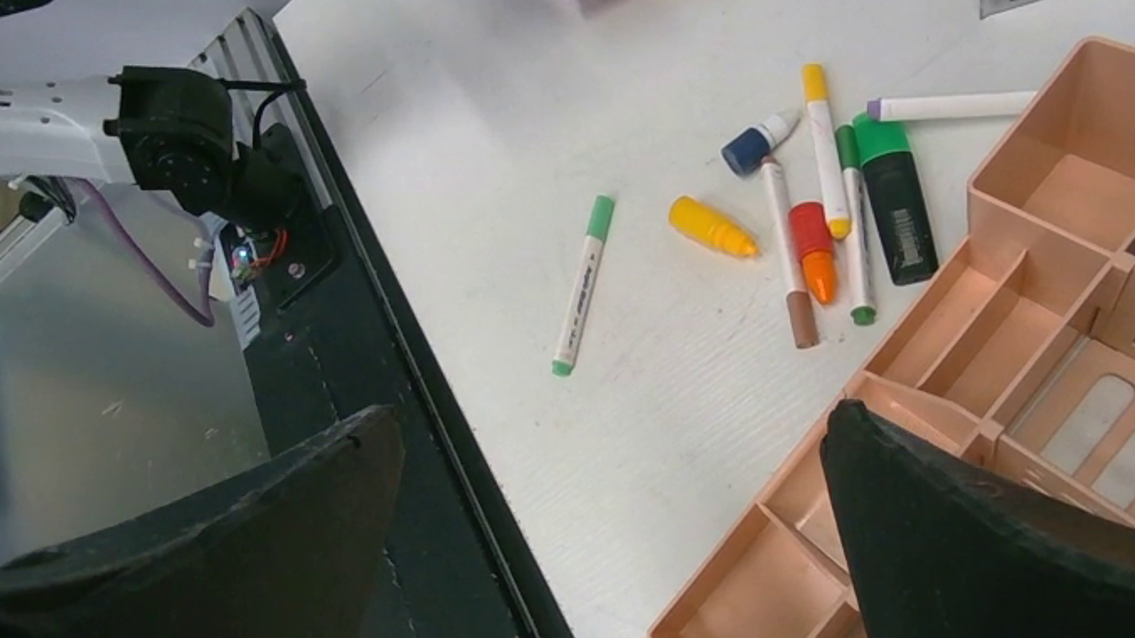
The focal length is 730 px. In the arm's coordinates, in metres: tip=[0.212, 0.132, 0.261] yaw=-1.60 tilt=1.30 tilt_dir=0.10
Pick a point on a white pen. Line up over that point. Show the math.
White pen: at (598, 223)
Spot straight below the gripper: (804, 532)
Offset right in the image: about -0.121 m
Offset up in the image: about 0.208 m
Image right, in the arm's axes = (cos(yaw), sin(yaw)) = (cos(-1.60), sin(-1.60)) = (-0.029, -1.000)
Image up, in the arm's axes = (-sin(yaw), cos(yaw)) = (1.000, -0.029)
Move = offset right * image right + offset up * image up = -0.121 * (-0.029, -1.000) + 0.208 * (1.000, -0.029) = (0.212, 0.115) m
New position = tip + move = (0.212, 0.132) + (0.212, 0.115) = (0.424, 0.247) m
Length of the move = sqrt(0.212^2 + 0.115^2) = 0.241 m
Lined up before the move (within 0.02 m)? 0.241 >= 0.02, so no
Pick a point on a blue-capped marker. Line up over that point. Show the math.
Blue-capped marker: at (756, 142)
Spot straight below the gripper: (804, 532)
Offset right in the image: about -0.012 m
Offset up in the image: about 0.230 m
Image right, in the arm's axes = (cos(yaw), sin(yaw)) = (cos(-1.60), sin(-1.60)) = (-0.029, -1.000)
Image up, in the arm's axes = (-sin(yaw), cos(yaw)) = (1.000, -0.029)
Move = offset right * image right + offset up * image up = -0.012 * (-0.029, -1.000) + 0.230 * (1.000, -0.029) = (0.230, 0.005) m
New position = tip + move = (0.212, 0.132) + (0.230, 0.005) = (0.442, 0.137) m
Length of the move = sqrt(0.230^2 + 0.005^2) = 0.230 m
Lined up before the move (within 0.02 m)? 0.230 >= 0.02, so no
